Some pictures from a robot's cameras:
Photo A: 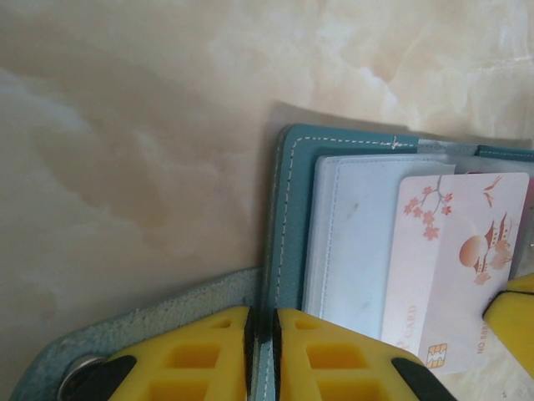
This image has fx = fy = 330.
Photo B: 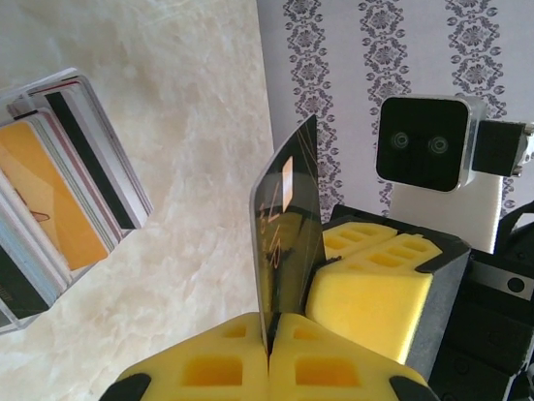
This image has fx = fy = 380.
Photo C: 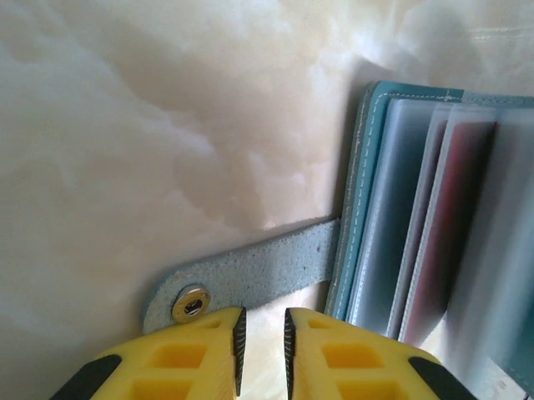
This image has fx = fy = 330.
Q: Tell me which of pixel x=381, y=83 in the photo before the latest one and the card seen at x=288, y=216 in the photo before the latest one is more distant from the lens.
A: pixel x=381, y=83 in the photo before the latest one
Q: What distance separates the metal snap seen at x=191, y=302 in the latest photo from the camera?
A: ~3.1 in
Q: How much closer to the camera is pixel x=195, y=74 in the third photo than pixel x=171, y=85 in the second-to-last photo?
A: 13.5 in
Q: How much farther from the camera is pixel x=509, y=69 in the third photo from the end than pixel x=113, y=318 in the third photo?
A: 2.7 in
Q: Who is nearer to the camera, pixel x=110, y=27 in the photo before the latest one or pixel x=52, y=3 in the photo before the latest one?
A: pixel x=52, y=3 in the photo before the latest one
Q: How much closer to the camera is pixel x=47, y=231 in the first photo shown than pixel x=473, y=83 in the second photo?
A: 20.9 in
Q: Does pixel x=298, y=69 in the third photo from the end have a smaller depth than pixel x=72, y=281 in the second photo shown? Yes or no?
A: yes
